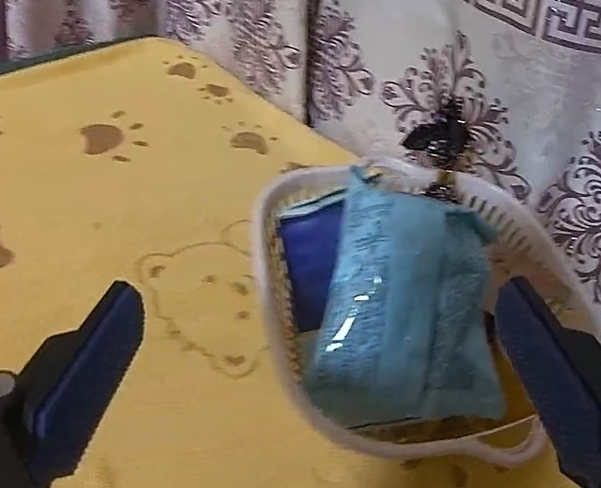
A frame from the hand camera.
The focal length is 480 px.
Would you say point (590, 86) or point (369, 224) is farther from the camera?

My answer is point (590, 86).

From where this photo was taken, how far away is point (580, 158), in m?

0.261 m, roughly.

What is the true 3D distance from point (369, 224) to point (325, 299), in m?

Somewhere around 0.045 m.

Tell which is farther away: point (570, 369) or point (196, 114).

My answer is point (196, 114).

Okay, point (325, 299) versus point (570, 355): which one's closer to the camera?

Point (570, 355) is closest.

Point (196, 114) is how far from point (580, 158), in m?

Approximately 0.318 m.

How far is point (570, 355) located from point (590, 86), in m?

Around 0.211 m, point to point.

